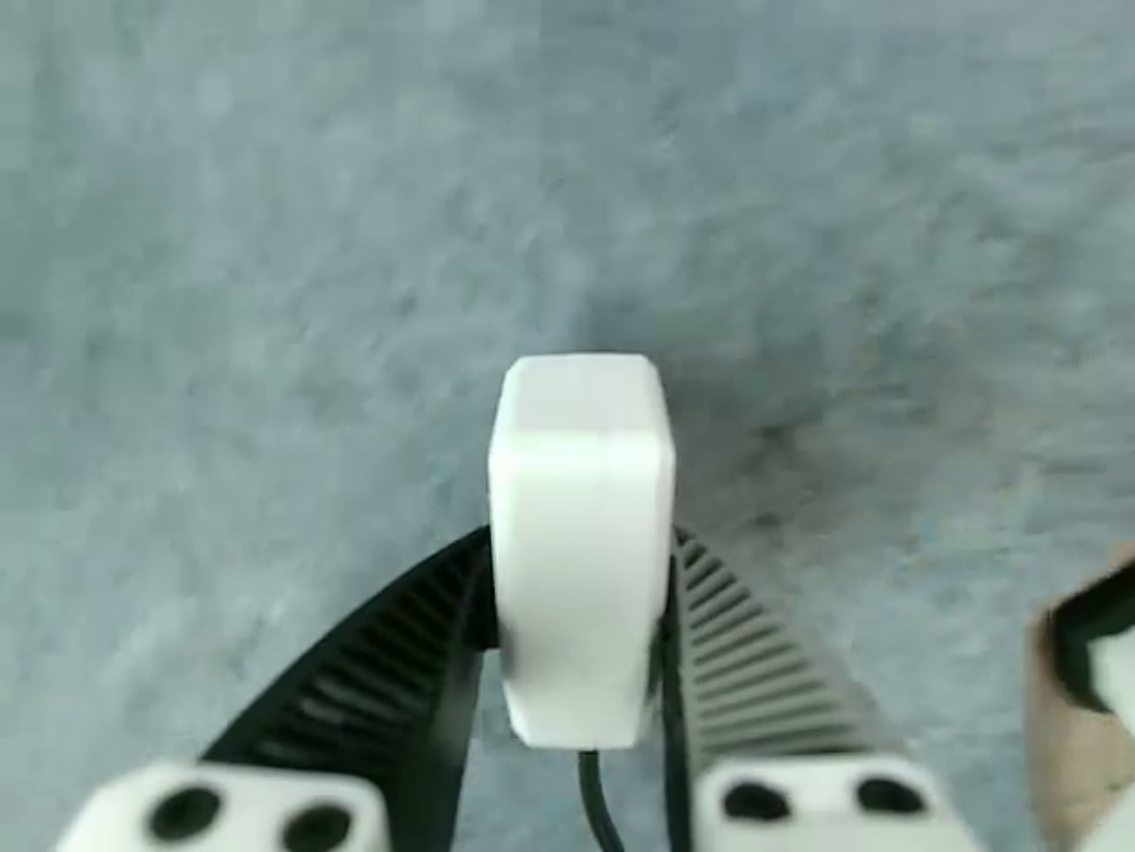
Q: open gripper how much for the white block at [580, 453]?
a. 22 mm b. 33 mm
A: a.
Q: How long is the white block at [580, 453], measured along its longest visible side?
a. 33 mm b. 56 mm
A: b.
Q: What depth does the camera see the white block at [580, 453] at?
a. 44 mm b. 92 mm c. 193 mm
A: b.
